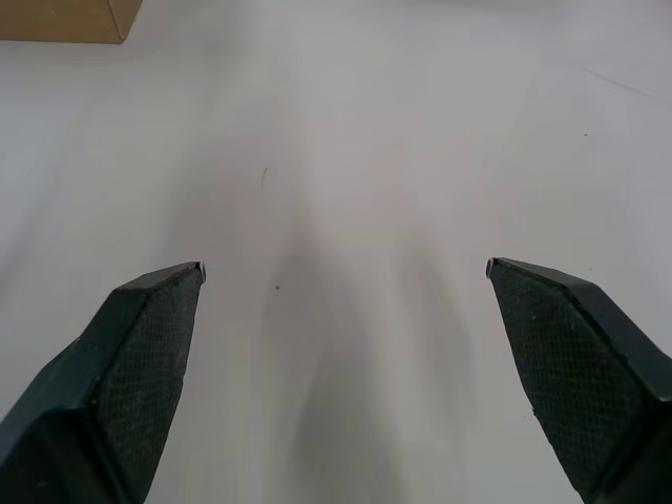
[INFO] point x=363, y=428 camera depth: 11.5 centimeters.
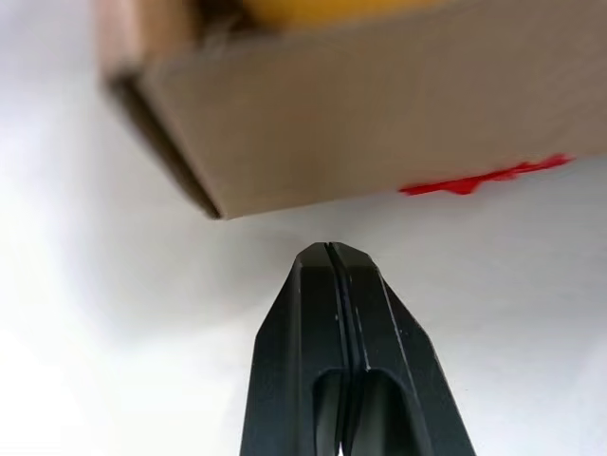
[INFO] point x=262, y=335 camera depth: 6.4 centimeters.
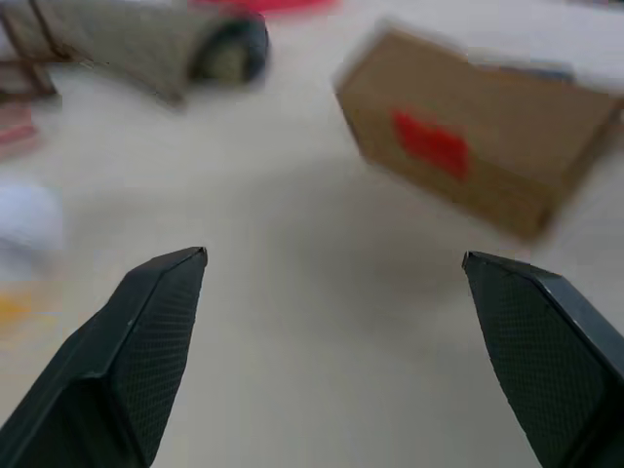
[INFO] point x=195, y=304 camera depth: 9.5 centimeters.
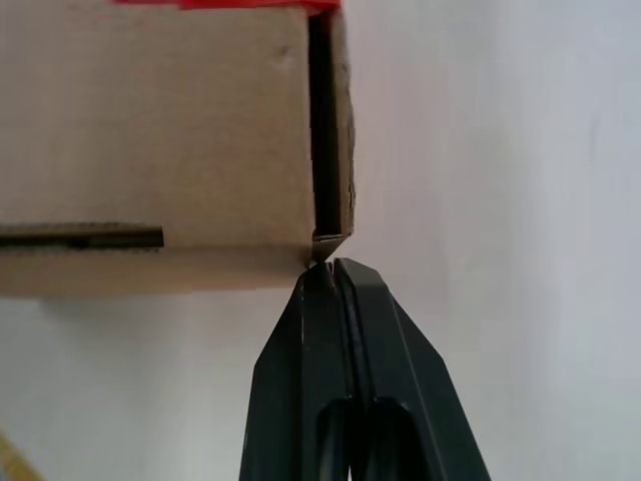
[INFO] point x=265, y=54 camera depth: 7.3 centimeters.
